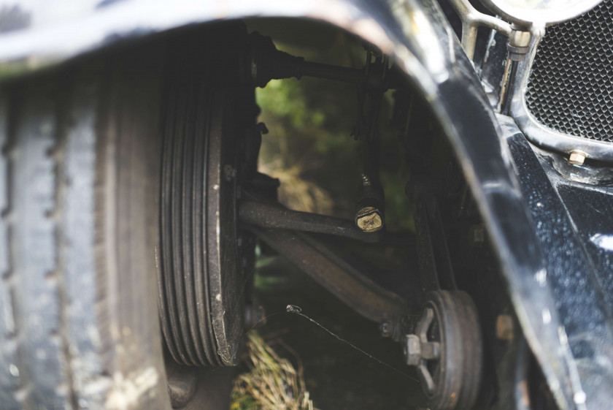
### I'm wondering whether the metal linkage rod at x=336, y=275 is less wide than 0.09 meters.
yes

### How far off is the metal linkage rod at x=336, y=275 from whoever took this picture (m)?
about 1.018 meters

